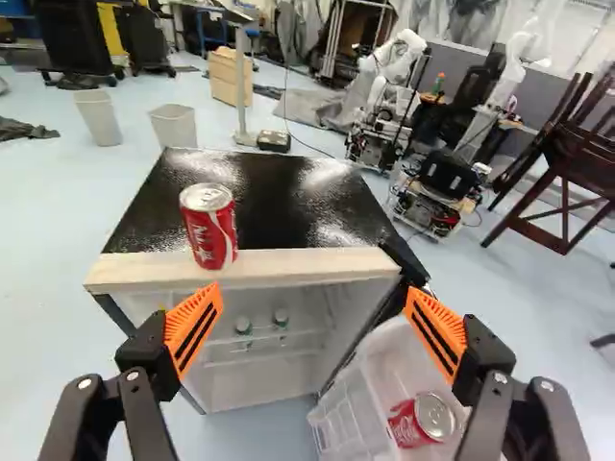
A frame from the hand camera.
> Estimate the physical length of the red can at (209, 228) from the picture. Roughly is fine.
114 mm
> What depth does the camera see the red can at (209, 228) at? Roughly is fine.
270 mm
